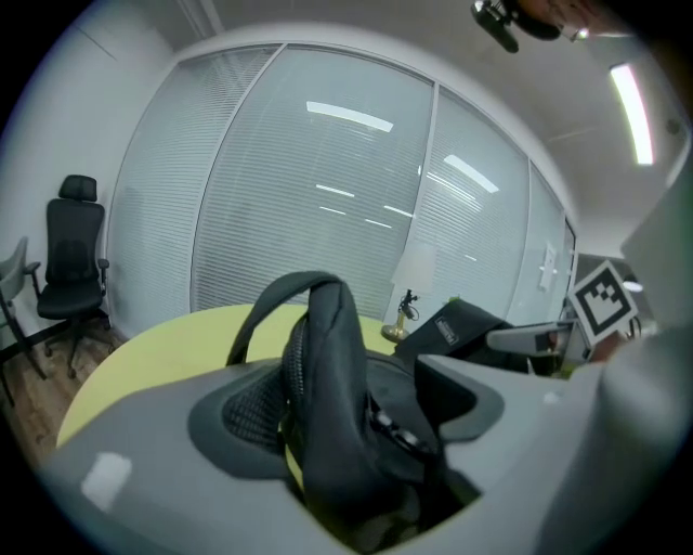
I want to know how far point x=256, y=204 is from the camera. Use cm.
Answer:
Roughly 67.8 centimeters.
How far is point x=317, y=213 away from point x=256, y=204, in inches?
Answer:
Roughly 11.9 inches.
